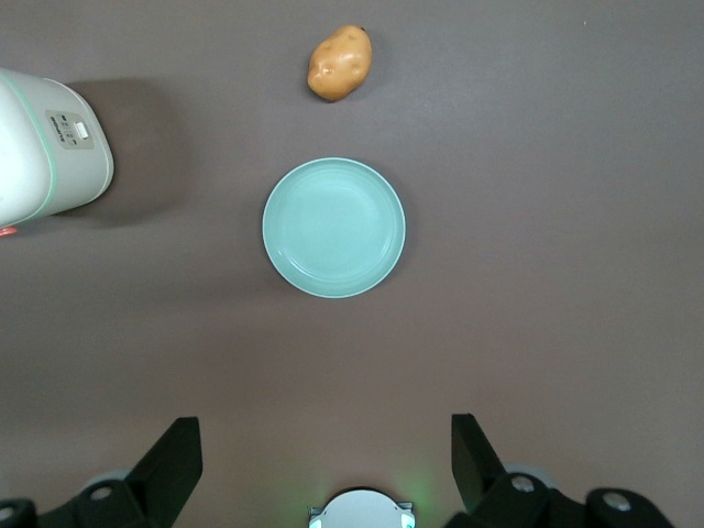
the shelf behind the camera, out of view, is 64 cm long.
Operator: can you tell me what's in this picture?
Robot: a robot gripper's view of a plain grayish surface with a potato, a round light teal plate and part of a white appliance on the left.
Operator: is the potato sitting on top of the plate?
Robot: no, the potato is on the bare surface, not on the plate.
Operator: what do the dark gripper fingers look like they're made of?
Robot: black plastic, it seems
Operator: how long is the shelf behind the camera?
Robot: the shelf is 64 cm long.
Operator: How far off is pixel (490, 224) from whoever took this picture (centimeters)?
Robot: 60.8 cm
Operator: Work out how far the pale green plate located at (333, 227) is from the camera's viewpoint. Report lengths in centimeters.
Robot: 59.7 cm
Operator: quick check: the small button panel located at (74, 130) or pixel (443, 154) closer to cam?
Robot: The small button panel located at (74, 130)
